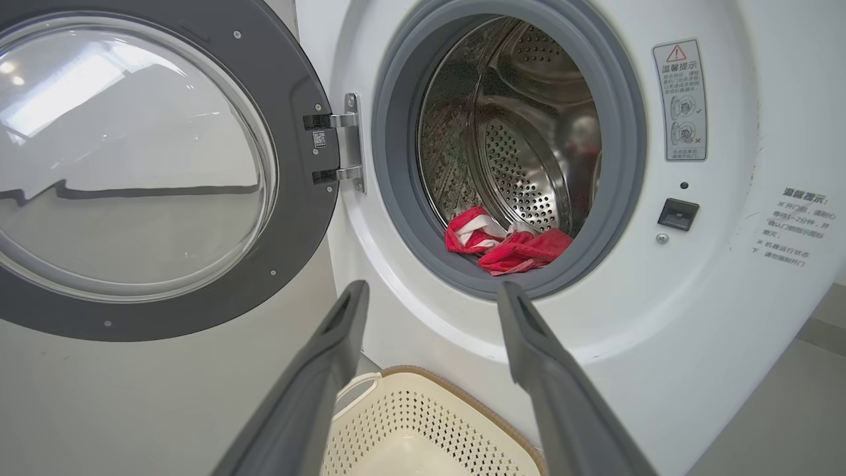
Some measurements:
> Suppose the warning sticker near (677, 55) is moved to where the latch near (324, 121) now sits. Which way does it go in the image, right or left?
Left.
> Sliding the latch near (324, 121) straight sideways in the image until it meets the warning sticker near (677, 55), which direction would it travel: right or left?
Right.
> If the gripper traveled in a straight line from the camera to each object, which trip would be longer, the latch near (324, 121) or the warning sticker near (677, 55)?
The latch.
